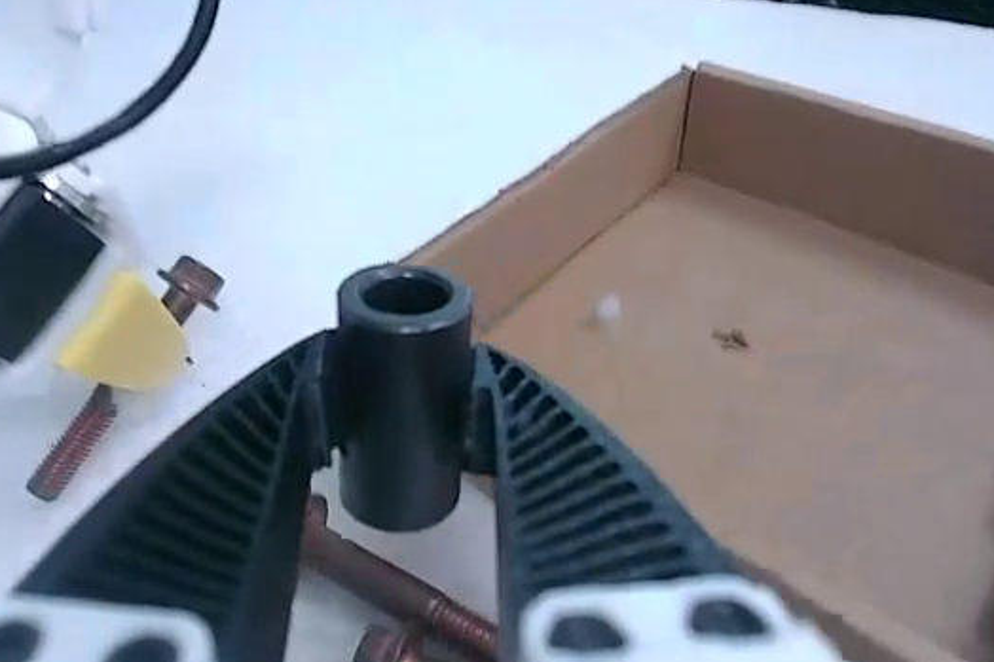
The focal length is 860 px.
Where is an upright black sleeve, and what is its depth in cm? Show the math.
Location: (403, 423)
Edge pixels: (386, 530), (405, 267)
Size in pixels = √((405 - 386)² + (530 - 267)²) = 264 px
Physical size ≈ 3.8 cm
Depth = focal length × physical size / size in pixels = 860 × 3.8 / 264 = 12.4 cm
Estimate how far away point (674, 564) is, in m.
0.083
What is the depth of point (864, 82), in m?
0.343
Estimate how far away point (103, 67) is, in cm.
50.8
